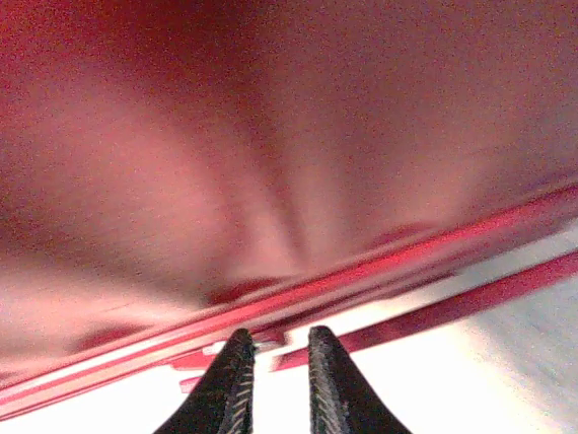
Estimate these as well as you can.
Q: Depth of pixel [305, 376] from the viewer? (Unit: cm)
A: 22.4 centimetres.
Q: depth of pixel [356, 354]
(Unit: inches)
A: 8.9 inches.
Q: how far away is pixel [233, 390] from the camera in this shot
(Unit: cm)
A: 6.6 centimetres.
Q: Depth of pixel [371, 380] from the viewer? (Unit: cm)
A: 22.0 centimetres.
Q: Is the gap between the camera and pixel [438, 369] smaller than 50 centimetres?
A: Yes.
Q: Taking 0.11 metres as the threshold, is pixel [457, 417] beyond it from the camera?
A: Yes.
